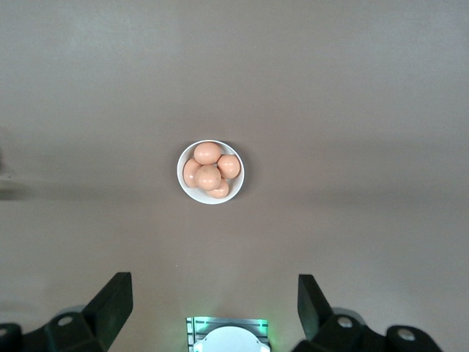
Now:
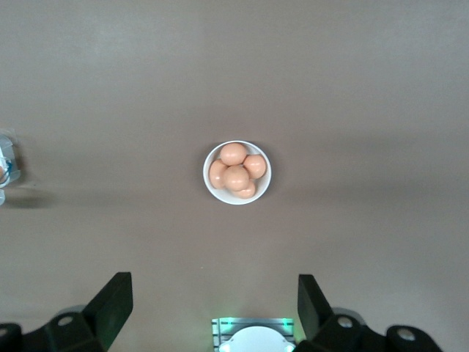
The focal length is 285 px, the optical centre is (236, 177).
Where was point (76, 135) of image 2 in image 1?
[52, 128]
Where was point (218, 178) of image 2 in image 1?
[191, 177]
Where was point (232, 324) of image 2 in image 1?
[207, 323]
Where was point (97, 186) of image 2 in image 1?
[72, 181]
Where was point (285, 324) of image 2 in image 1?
[260, 325]
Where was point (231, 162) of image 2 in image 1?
[204, 161]
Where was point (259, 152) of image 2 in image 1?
[233, 152]
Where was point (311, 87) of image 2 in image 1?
[288, 89]
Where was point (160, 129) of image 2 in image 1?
[136, 125]
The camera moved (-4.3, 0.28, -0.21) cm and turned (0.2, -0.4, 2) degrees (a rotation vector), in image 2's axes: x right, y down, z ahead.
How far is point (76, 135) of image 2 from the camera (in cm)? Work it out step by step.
Match in image 1: (52, 128)
Lens distortion: small
Without the rotation = (52, 128) rotated by (-0.2, 0.4, -2) degrees = (53, 136)
Shift in x = 53 − 76 = -23 px
Pixels from centre = 53 − 236 = -183 px
Depth = (focal length × move right − pixels from centre × move ahead) ÷ shift = (285 × (-4.3) − (-183) × (-0.21)) ÷ (-23) = (-1225.5 − 38.43) ÷ (-23) = -1263.93 ÷ (-23) = 55.0 cm
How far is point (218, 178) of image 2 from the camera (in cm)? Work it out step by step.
Match in image 1: (191, 177)
Lens distortion: small
Without the rotation = (191, 177) rotated by (-0.2, 0.4, -2) degrees = (193, 180)
Shift in x = 193 − 218 = -25 px
Pixels from centre = 193 − 236 = -43 px
Depth = (focal length × move right − pixels from centre × move ahead) ÷ shift = (285 × (-4.3) − (-43) × (-0.21)) ÷ (-25) = (-1225.5 − 9.03) ÷ (-25) = -1234.53 ÷ (-25) = 49.4 cm
